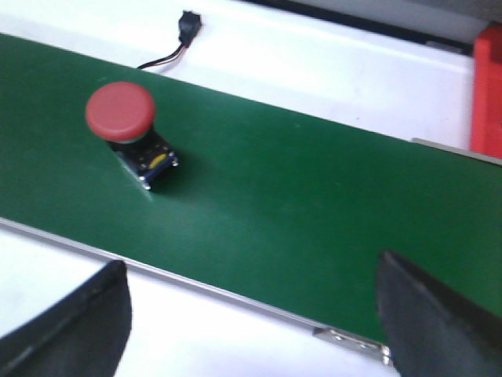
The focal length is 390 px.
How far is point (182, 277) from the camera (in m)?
0.256
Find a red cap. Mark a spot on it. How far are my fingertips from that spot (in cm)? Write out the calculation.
Where the fingertips would meet: at (258, 285), depth ≈ 11.7 cm
Red cap: at (121, 107), depth ≈ 21.6 cm
Ahead = object depth - fingertip depth = 21.6 - 11.7 = 9.9 cm
Right of the fingertips ≈ -7.4 cm
Down from the fingertips ≈ -7.2 cm
Distance = √(ahead² + right² + down²) = √(9.9² + (-7.4)² + (-7.2)²) = 14.3 cm
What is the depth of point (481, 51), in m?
0.387
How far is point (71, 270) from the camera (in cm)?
32.2
